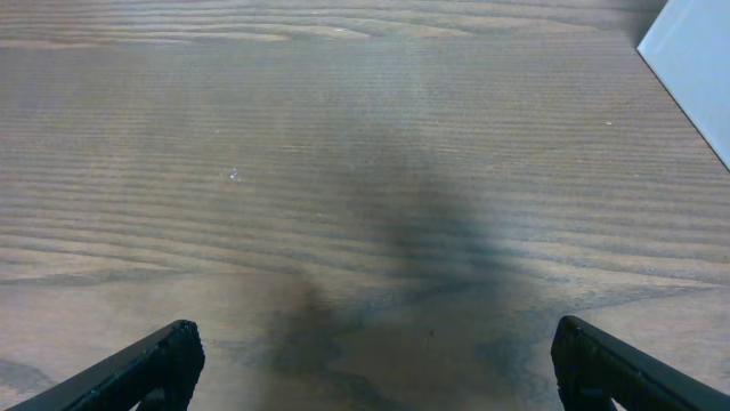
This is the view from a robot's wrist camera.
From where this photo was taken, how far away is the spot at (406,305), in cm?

17.8 centimetres

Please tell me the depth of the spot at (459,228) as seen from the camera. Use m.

0.195 metres

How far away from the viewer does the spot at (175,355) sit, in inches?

3.3 inches

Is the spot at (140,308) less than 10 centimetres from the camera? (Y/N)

N

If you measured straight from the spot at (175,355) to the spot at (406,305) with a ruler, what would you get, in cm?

11.4 centimetres

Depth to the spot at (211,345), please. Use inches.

6.9 inches

